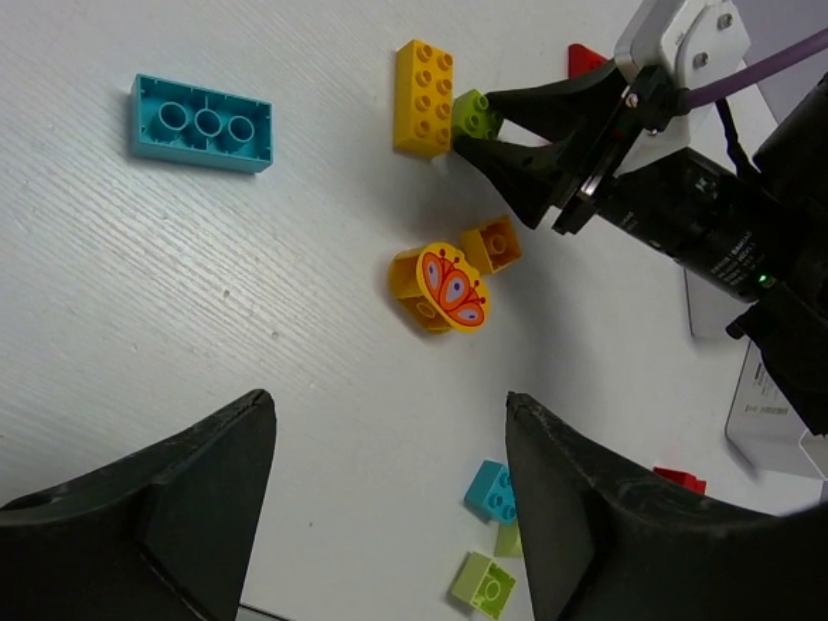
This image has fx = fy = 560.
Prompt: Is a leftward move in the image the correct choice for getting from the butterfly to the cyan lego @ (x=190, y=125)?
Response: yes

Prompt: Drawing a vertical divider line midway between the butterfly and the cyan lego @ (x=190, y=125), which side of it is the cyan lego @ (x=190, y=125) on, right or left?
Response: left

